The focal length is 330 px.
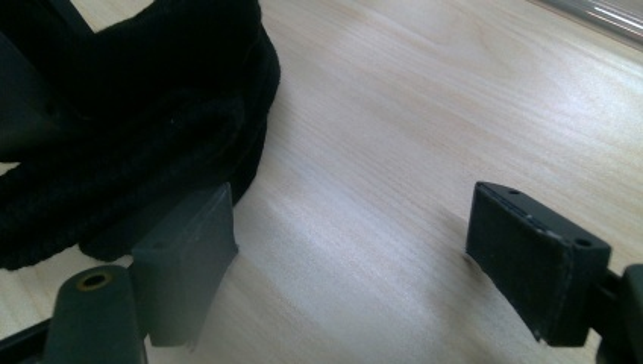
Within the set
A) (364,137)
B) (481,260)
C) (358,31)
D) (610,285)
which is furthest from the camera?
(358,31)

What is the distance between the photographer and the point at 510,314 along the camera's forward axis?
0.097 metres

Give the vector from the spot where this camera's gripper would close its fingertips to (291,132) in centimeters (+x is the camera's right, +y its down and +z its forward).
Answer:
(-2.0, -2.7, 1.2)

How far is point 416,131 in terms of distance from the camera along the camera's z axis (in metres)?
0.125

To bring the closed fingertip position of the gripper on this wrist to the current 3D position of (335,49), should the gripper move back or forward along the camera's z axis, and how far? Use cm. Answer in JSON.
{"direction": "forward", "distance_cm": 3.2}

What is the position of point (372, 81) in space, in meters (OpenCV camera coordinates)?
(0.022, -0.042, 0.136)

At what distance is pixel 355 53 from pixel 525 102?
0.237 feet

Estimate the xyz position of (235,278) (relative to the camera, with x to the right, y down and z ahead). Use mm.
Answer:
(-26, 29, 101)

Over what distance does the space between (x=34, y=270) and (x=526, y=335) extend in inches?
5.90

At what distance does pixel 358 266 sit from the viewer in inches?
4.05

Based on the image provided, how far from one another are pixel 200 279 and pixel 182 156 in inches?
1.29

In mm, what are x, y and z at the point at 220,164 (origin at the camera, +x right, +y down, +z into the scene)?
(-28, -5, 91)

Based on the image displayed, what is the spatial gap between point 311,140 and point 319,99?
20 millimetres

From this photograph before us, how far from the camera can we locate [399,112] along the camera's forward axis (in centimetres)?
12.9

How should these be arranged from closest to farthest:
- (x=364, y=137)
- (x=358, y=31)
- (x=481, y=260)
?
(x=481, y=260) < (x=364, y=137) < (x=358, y=31)

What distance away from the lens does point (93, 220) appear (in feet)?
0.255

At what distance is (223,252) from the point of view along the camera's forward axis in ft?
0.265

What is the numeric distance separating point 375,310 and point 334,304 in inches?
0.48

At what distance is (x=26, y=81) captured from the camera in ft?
0.219

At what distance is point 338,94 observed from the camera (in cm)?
13.3

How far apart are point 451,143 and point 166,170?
97 millimetres

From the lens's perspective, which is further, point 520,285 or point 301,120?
point 301,120

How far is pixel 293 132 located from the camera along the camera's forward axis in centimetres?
12.5

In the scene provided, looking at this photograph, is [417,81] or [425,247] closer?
[425,247]

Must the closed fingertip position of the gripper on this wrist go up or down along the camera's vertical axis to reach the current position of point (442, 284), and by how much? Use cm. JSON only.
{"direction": "down", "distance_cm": 2.3}

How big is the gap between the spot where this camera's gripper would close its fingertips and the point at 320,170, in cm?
1.6

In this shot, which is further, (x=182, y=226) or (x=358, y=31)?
(x=358, y=31)
